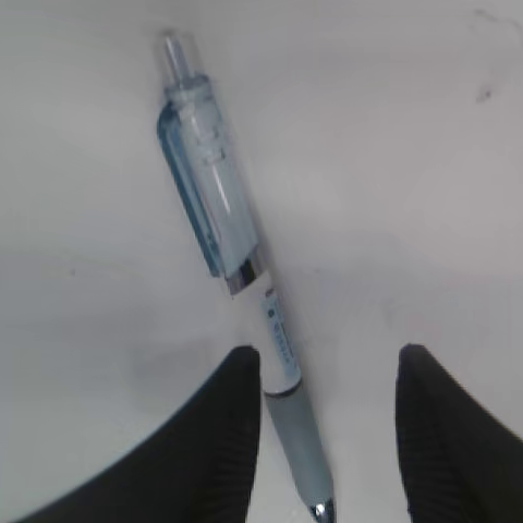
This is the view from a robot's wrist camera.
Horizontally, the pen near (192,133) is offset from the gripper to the left.
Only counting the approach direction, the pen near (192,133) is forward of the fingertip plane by 3 centimeters.
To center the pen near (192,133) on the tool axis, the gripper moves 3 centimeters to the left and 5 centimeters up.
